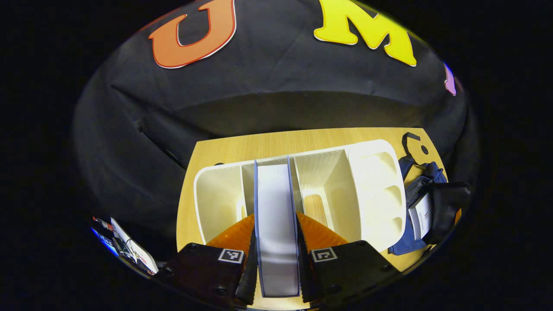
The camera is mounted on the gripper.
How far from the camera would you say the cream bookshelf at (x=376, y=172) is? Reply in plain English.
From the viewpoint of this photo, the cream bookshelf at (x=376, y=172) is 18.1 cm away.

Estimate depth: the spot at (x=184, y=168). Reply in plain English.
The distance from the camera to the spot at (x=184, y=168) is 62.3 cm.

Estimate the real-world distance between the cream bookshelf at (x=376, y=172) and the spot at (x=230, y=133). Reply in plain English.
The straight-line distance between the cream bookshelf at (x=376, y=172) and the spot at (x=230, y=133) is 45.5 cm.

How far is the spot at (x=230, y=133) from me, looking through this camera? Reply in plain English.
The estimated depth of the spot at (x=230, y=133) from the camera is 46.6 cm.

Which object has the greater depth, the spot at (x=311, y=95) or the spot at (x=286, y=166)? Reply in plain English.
Of the spot at (x=311, y=95) and the spot at (x=286, y=166), the one with the larger depth is the spot at (x=311, y=95).

